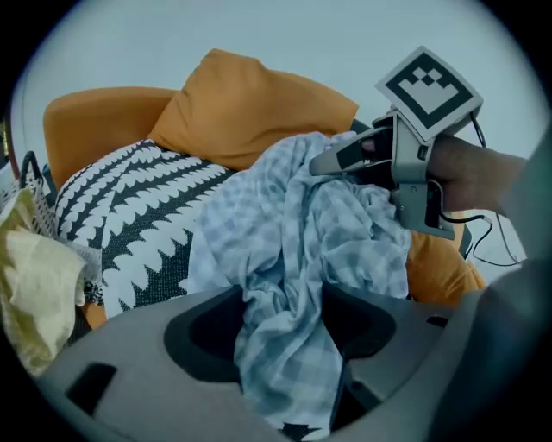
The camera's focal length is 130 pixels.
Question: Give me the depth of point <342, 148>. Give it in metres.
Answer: 0.115

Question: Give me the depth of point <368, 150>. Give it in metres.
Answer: 0.103

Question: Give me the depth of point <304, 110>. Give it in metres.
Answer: 0.229

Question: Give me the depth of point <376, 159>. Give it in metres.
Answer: 0.103

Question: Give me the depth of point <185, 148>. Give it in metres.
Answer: 0.216

